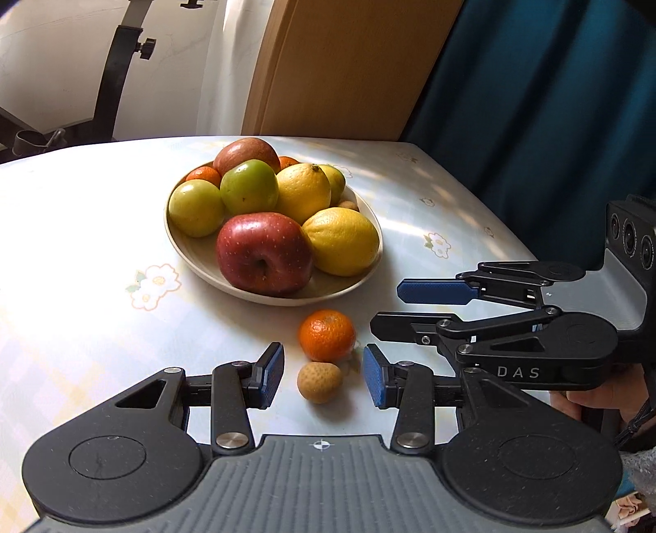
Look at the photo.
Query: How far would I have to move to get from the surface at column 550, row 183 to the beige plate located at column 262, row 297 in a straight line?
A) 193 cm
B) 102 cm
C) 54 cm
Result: C
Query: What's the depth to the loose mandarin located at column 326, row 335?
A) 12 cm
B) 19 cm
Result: B
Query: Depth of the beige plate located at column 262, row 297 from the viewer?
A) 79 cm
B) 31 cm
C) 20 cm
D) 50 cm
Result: C
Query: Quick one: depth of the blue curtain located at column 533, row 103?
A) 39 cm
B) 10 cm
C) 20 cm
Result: A
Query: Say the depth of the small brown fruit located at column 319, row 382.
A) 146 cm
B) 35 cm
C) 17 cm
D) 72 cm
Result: C
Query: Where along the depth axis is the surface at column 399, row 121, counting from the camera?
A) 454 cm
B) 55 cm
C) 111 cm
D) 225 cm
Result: B
